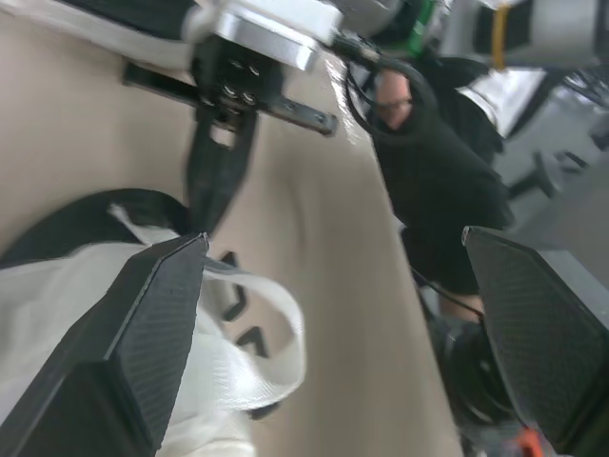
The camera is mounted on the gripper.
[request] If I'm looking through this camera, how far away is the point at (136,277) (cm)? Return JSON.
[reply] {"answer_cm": 6.9}
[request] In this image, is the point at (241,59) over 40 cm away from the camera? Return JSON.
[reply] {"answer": false}
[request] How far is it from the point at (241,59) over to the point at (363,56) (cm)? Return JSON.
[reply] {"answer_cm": 6.1}
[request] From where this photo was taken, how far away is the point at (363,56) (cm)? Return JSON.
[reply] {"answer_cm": 16.6}
